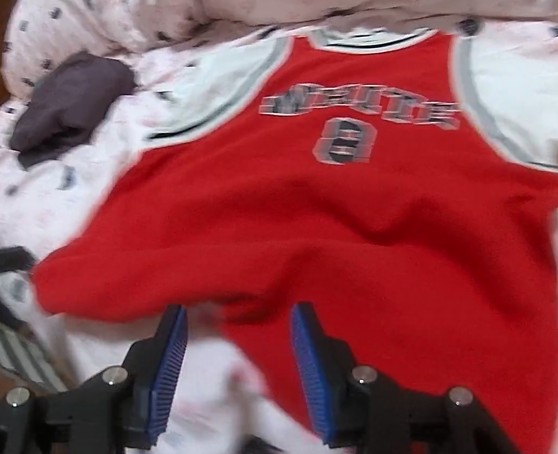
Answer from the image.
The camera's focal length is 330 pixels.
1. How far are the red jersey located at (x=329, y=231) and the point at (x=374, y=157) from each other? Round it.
Approximately 0.07 metres
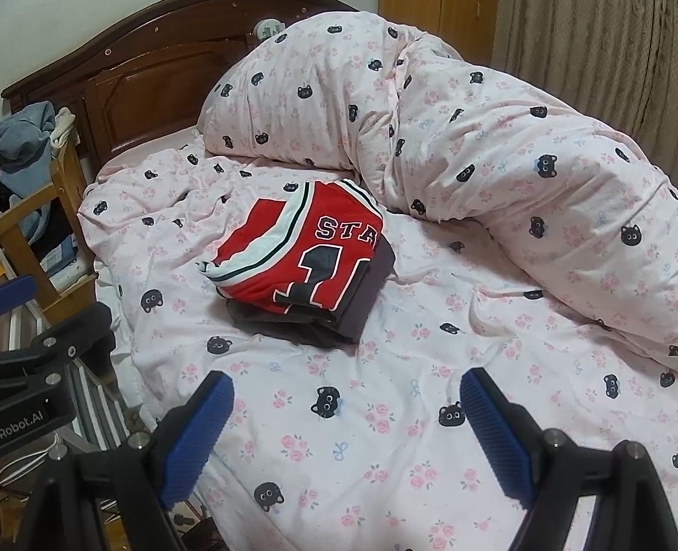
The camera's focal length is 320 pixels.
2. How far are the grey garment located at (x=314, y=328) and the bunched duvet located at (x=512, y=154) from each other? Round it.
Approximately 0.33 metres
